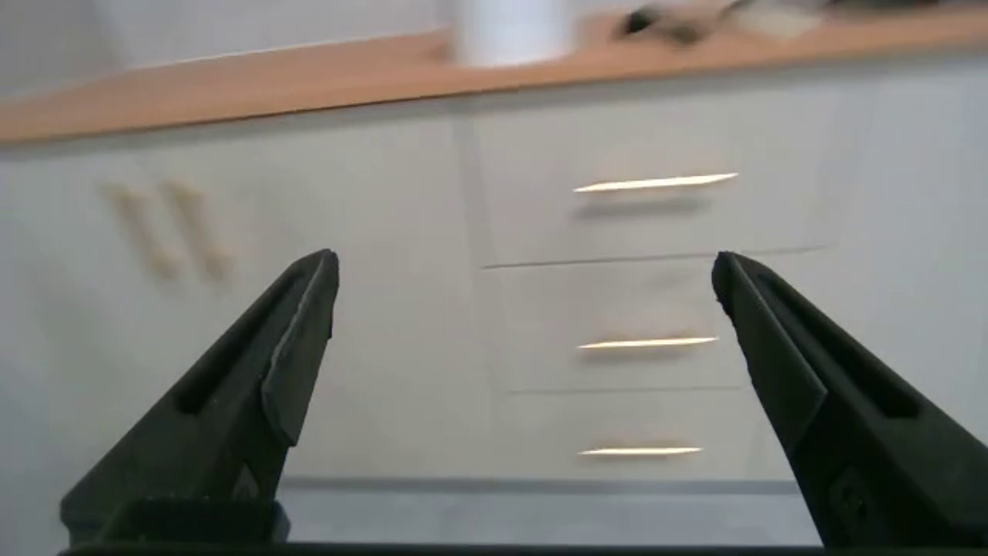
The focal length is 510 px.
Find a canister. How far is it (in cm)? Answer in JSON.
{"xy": [513, 28], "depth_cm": 50.6}
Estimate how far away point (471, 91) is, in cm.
53.4
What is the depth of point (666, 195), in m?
0.595
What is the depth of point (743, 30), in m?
0.497
